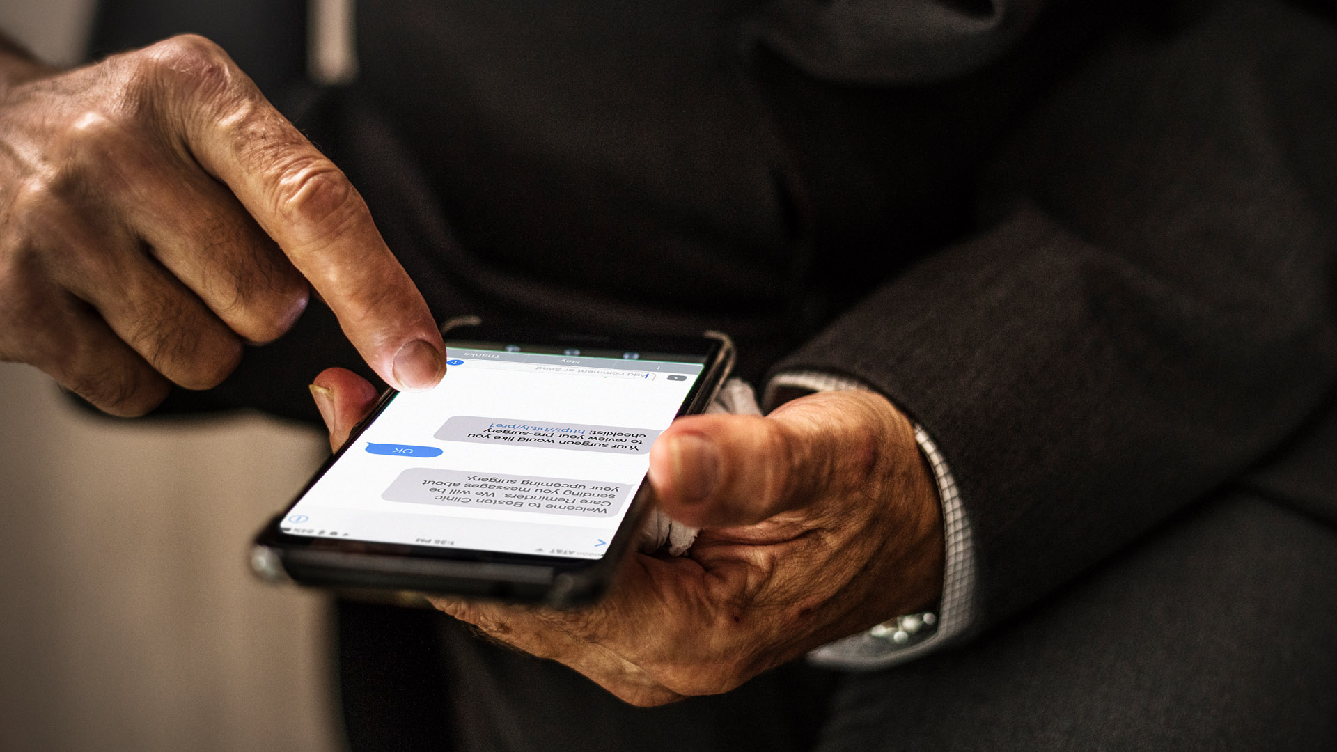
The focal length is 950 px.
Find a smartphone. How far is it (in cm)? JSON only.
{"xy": [496, 467], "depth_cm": 25.4}
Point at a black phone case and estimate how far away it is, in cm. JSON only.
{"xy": [455, 570], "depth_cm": 21.4}
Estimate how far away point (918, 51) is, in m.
0.335
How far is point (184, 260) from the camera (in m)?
0.273
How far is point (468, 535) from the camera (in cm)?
22.9
